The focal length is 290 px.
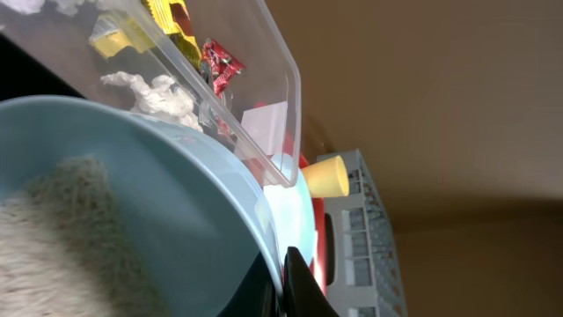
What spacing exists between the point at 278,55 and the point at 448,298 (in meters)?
1.088

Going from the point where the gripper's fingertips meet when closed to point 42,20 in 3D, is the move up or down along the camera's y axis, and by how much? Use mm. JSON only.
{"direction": "up", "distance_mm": 127}

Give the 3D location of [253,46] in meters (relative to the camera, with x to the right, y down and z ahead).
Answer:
(-0.034, -0.135, 0.339)

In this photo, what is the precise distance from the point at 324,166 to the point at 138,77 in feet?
1.164

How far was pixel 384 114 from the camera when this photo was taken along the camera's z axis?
28.30 inches

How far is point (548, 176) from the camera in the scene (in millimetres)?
857

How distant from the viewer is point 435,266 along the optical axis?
3.534 feet

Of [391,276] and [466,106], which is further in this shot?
[391,276]

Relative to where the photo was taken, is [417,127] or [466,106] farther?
[417,127]

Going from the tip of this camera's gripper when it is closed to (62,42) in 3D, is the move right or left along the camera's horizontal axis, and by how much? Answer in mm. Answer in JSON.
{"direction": "left", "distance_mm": 154}

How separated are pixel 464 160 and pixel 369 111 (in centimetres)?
36.7

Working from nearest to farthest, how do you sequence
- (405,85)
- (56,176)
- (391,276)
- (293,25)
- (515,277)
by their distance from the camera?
(56,176) → (293,25) → (405,85) → (391,276) → (515,277)

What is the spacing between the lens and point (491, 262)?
3.297 ft

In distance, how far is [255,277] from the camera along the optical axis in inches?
2.77

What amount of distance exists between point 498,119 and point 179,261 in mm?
839

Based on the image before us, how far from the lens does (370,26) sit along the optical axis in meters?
0.548

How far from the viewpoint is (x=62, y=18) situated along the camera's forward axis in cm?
20.3

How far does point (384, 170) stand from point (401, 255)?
46.3 cm

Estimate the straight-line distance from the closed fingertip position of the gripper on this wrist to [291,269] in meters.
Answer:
0.021

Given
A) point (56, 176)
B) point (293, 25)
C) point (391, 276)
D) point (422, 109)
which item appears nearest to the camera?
point (56, 176)

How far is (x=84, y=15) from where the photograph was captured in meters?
0.218

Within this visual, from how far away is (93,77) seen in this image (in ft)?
0.703

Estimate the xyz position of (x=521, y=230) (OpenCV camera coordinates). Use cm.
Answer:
(85.7, 25.3, 101.1)

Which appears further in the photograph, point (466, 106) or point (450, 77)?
point (466, 106)

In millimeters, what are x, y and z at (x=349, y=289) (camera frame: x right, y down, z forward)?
(122, 233, 511)

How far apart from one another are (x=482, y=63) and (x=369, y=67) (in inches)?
9.21

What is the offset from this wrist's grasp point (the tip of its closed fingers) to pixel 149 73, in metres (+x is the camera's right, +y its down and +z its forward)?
(-0.105, -0.103, 0.133)
